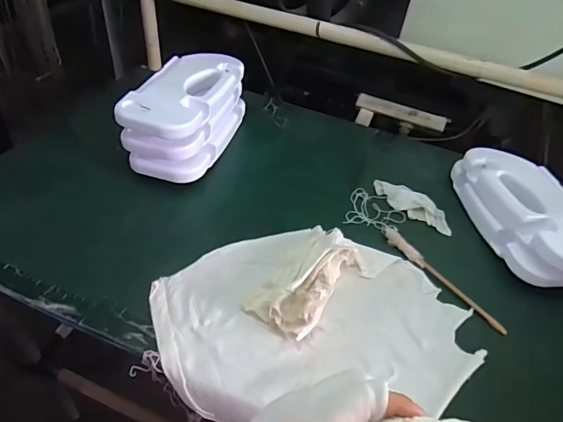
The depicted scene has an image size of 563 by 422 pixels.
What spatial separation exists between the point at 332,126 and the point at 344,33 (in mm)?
180

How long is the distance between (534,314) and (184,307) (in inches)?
17.89

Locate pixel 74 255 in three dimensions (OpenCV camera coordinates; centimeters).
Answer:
(-26.9, 5.8, 54.7)

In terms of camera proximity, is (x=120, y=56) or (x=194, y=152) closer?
(x=194, y=152)

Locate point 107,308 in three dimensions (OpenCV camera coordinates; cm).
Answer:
(-21.0, 11.8, 50.9)

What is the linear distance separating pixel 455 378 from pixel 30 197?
604mm

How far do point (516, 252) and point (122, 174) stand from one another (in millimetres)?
604

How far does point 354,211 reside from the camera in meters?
0.678

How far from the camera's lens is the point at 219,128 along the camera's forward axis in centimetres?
71.7

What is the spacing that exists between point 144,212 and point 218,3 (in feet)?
1.400

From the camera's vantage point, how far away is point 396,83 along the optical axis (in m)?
1.278

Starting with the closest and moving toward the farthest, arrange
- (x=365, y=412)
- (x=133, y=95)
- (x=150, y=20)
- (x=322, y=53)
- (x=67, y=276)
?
(x=365, y=412) < (x=67, y=276) < (x=133, y=95) < (x=150, y=20) < (x=322, y=53)

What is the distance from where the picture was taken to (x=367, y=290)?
0.567 m

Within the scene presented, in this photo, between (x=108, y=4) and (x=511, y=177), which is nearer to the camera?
(x=511, y=177)

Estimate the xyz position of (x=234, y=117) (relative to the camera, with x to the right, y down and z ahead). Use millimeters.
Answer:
(-87, -172, 777)

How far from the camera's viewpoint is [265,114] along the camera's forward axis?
840 millimetres

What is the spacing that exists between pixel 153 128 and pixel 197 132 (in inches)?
2.51

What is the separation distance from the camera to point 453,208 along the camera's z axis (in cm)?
69.3

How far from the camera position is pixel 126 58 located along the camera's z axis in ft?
5.638

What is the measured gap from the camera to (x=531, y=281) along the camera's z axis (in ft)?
1.919

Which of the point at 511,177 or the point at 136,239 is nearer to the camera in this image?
the point at 136,239

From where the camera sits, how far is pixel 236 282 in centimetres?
55.2

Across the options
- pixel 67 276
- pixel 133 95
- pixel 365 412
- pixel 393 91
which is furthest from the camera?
pixel 393 91
